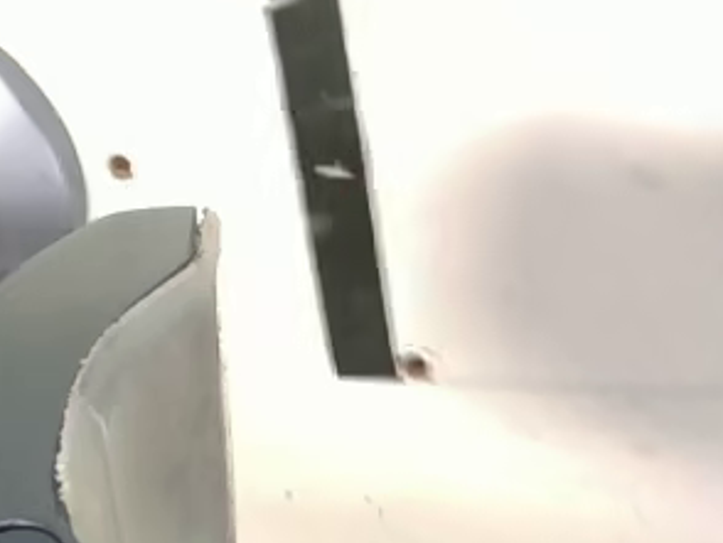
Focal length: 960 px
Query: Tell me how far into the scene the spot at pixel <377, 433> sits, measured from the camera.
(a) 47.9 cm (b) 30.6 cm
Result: (b)
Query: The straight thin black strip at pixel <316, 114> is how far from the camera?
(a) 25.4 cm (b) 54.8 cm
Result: (a)
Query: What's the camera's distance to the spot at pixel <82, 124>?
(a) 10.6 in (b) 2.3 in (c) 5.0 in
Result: (a)
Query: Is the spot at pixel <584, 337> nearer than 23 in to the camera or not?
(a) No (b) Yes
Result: (b)
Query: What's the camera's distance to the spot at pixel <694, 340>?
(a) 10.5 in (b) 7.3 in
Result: (a)
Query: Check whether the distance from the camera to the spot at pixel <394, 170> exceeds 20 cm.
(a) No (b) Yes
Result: (b)
